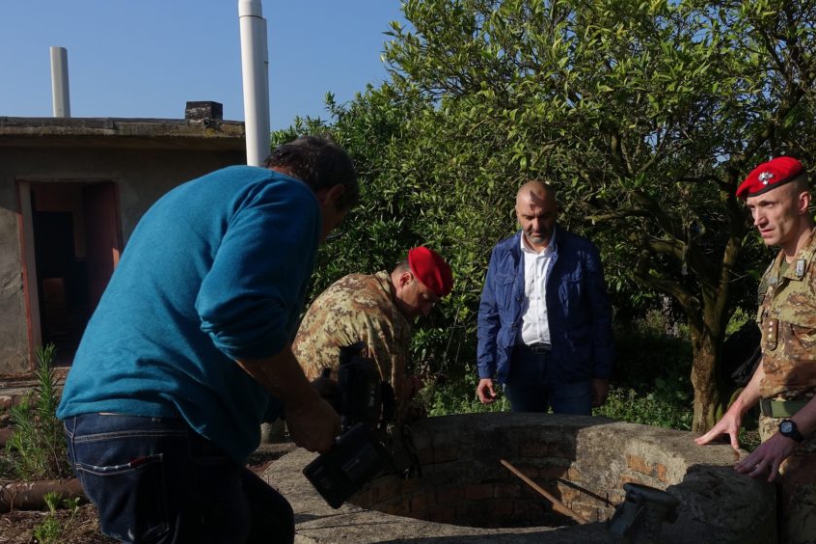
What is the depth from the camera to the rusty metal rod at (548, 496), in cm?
327.2
